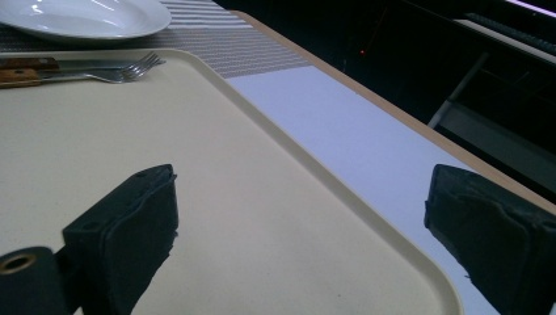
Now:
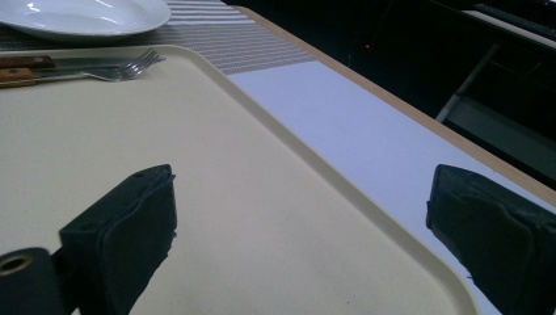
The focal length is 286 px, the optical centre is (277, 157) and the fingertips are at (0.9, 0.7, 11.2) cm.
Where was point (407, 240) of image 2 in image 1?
[397, 239]
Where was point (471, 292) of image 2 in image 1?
[456, 289]
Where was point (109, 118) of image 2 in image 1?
[112, 119]
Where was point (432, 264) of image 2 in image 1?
[420, 262]
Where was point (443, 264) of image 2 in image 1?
[432, 263]
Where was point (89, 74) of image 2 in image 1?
[92, 75]
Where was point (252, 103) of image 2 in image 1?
[249, 106]
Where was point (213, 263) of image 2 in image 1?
[211, 259]
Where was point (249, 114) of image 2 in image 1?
[246, 117]
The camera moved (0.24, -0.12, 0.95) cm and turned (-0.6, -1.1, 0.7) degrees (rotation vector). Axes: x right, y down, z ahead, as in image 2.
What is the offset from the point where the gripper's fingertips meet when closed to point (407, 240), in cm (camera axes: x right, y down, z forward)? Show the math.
In image 1: (397, 239)
Lens distortion: small
Corrected for the turn = (397, 239) rotated by (0.6, 1.1, -0.7) degrees = (404, 235)
Parallax in y = 235 - 240 = -5 px, too small to triangulate
Estimated depth: about 20.5 cm
Right of the camera = (x - centre x) * depth / focal length = (407 - 277) * 20.5 / 286 = 9.3 cm
Down from the camera = (y - centre y) * depth / focal length = (240 - 157) * 20.5 / 286 = 5.9 cm
From the fingertips = (right, down, depth) - fingertips = (9.3, 5.9, 20.5) - (0.9, 0.7, 11.2) = (8.4, 5.2, 9.3) cm
Between the fingers? no
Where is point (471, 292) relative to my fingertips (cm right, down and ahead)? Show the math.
In image 1: (456, 289)
Lens distortion: small
Corrected for the turn = (456, 289) rotated by (0.6, 1.1, -0.7) degrees = (464, 285)
Parallax in x = 464 - 471 = -7 px, too small to triangulate
Estimated depth: about 18.1 cm
Right of the camera = (x - centre x) * depth / focal length = (471 - 277) * 18.1 / 286 = 12.3 cm
Down from the camera = (y - centre y) * depth / focal length = (292 - 157) * 18.1 / 286 = 8.5 cm
From the fingertips = (right, down, depth) - fingertips = (12.3, 8.5, 18.1) - (0.9, 0.7, 11.2) = (11.4, 7.8, 6.9) cm
Between the fingers? no
